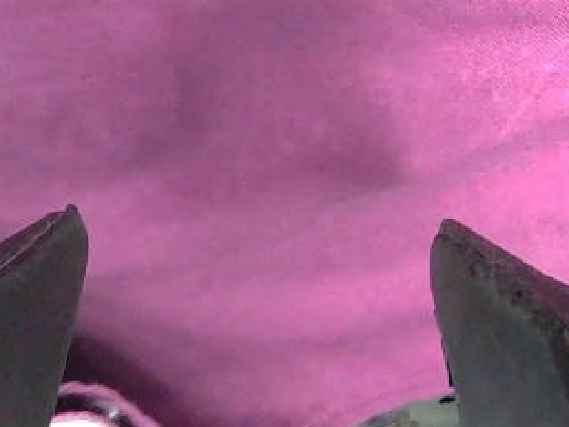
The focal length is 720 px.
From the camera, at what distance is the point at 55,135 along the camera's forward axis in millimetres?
155

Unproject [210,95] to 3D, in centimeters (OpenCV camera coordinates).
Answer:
(-1.5, -2.5, 14.7)

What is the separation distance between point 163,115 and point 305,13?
3.9 cm

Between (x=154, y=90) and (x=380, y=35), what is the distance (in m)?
0.047

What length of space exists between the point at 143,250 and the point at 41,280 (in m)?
0.067

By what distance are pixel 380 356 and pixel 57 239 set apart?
0.452ft

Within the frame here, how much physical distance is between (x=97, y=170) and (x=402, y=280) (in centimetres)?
9.1

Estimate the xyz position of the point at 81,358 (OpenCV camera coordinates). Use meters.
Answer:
(-0.065, 0.046, 0.230)

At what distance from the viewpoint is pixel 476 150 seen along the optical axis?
0.161m

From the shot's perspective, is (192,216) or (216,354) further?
(216,354)

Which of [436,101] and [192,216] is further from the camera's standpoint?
[192,216]

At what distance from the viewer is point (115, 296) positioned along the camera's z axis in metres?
0.204

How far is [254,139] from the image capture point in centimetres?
15.7

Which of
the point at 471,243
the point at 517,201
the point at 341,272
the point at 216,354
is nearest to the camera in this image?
the point at 471,243

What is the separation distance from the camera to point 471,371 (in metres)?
0.122

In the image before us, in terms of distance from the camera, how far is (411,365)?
253 mm

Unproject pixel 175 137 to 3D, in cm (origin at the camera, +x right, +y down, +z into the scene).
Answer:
(-2.4, -1.7, 15.6)

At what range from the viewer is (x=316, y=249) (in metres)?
0.191

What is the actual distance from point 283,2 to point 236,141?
38mm

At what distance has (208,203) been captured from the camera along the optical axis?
0.174 meters

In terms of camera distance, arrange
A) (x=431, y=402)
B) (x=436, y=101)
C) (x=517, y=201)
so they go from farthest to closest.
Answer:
(x=431, y=402), (x=517, y=201), (x=436, y=101)

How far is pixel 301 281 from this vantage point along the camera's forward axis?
0.204 meters

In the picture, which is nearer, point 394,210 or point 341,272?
point 394,210
